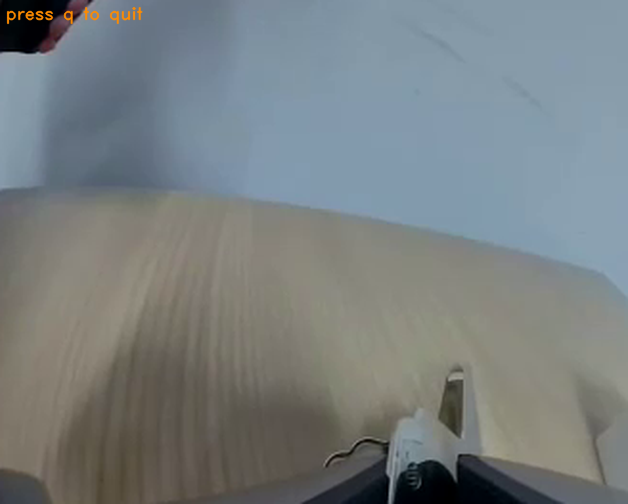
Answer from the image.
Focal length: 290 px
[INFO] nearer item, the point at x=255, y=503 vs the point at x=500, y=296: the point at x=255, y=503
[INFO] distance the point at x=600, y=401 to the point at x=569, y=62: 53.0 centimetres
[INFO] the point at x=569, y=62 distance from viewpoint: 33.0 centimetres
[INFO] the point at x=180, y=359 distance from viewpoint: 14.4 centimetres
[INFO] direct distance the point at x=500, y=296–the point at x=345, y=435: 23.1 centimetres
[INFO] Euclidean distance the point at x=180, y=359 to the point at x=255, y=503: 9.6 centimetres
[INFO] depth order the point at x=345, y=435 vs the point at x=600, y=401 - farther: the point at x=600, y=401
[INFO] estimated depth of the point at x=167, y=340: 15.2 centimetres
